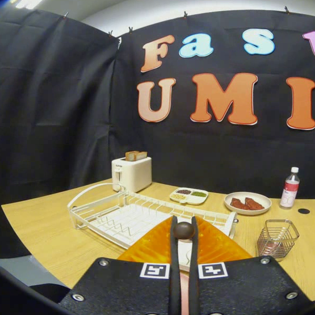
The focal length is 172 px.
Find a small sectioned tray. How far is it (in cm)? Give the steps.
Position in the image: (189, 195)
Edge pixels: (169, 194), (207, 197)
Apparent size = √((207 − 169)² + (197 − 194)²) = 38 px
Actual size ≈ 15.7 cm
Distance = focal length × actual size ÷ apparent size = 172 × 15.7 ÷ 38 = 71.1 cm
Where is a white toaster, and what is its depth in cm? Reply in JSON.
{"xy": [131, 174], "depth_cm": 67.2}
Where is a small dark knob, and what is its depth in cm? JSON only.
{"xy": [183, 230], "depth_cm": 11.0}
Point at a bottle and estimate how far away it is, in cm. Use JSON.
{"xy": [289, 188], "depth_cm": 53.3}
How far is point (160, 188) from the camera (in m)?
0.80
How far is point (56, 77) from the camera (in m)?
0.76
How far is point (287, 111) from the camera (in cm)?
69.0
